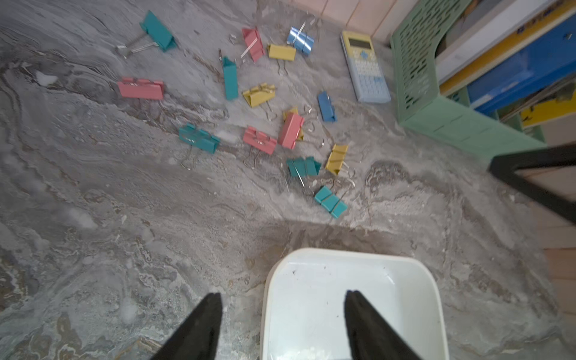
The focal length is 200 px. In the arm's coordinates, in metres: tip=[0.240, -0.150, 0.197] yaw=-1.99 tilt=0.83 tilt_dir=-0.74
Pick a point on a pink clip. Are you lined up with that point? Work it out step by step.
Pink clip: pixel (141, 89)
Spot straight below the gripper: (236, 269)
Error right in the picture ≈ -0.142 m
Error up in the picture ≈ 0.219 m
Picture right, in the arm's axes = (cos(yaw), sin(yaw)) = (cos(-1.99), sin(-1.99)) = (-0.407, -0.913)
Picture up, in the arm's axes = (-sin(yaw), cos(yaw)) = (0.913, -0.407)
Move = error right × picture right + error up × picture up = -0.142 × (-0.407, -0.913) + 0.219 × (0.913, -0.407) = (0.258, 0.041) m
Target = tip + move = (0.240, -0.150) + (0.258, 0.041) = (0.498, -0.109) m
Distance to move = √(0.258² + 0.041²) = 0.261 m
Lined up (within 0.02 m)? 0.261 ≥ 0.02, so no
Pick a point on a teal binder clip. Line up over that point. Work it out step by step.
Teal binder clip: pixel (229, 65)
Spot straight below the gripper: (236, 269)
Error right in the picture ≈ -0.033 m
Error up in the picture ≈ 0.255 m
Picture right, in the arm's axes = (cos(yaw), sin(yaw)) = (cos(-1.99), sin(-1.99)) = (-0.407, -0.913)
Picture up, in the arm's axes = (-sin(yaw), cos(yaw)) = (0.913, -0.407)
Move = error right × picture right + error up × picture up = -0.033 × (-0.407, -0.913) + 0.255 × (0.913, -0.407) = (0.246, -0.074) m
Target = tip + move = (0.240, -0.150) + (0.246, -0.074) = (0.486, -0.224) m
Distance to move = √(0.246² + (-0.074)²) = 0.257 m
Lined up before the move (within 0.02 m)? 0.257 ≥ 0.02, so no
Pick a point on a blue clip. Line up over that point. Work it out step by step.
Blue clip: pixel (193, 136)
Spot straight below the gripper: (236, 269)
Error right in the picture ≈ -0.071 m
Error up in the picture ≈ 0.162 m
Picture right, in the arm's axes = (cos(yaw), sin(yaw)) = (cos(-1.99), sin(-1.99)) = (-0.407, -0.913)
Picture up, in the arm's axes = (-sin(yaw), cos(yaw)) = (0.913, -0.407)
Move = error right × picture right + error up × picture up = -0.071 × (-0.407, -0.913) + 0.162 × (0.913, -0.407) = (0.177, -0.001) m
Target = tip + move = (0.240, -0.150) + (0.177, -0.001) = (0.417, -0.151) m
Distance to move = √(0.177² + (-0.001)²) = 0.177 m
Lined up before the move (within 0.02 m)? 0.177 ≥ 0.02, so no
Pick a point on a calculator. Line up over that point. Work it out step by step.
Calculator: pixel (370, 88)
Spot straight below the gripper: (236, 269)
Error right in the picture ≈ 0.250 m
Error up in the picture ≈ 0.321 m
Picture right, in the arm's axes = (cos(yaw), sin(yaw)) = (cos(-1.99), sin(-1.99)) = (-0.407, -0.913)
Picture up, in the arm's axes = (-sin(yaw), cos(yaw)) = (0.913, -0.407)
Move = error right × picture right + error up × picture up = 0.250 × (-0.407, -0.913) + 0.321 × (0.913, -0.407) = (0.191, -0.359) m
Target = tip + move = (0.240, -0.150) + (0.191, -0.359) = (0.431, -0.509) m
Distance to move = √(0.191² + (-0.359)²) = 0.407 m
Lined up before the move (within 0.02 m)? 0.407 ≥ 0.02, so no
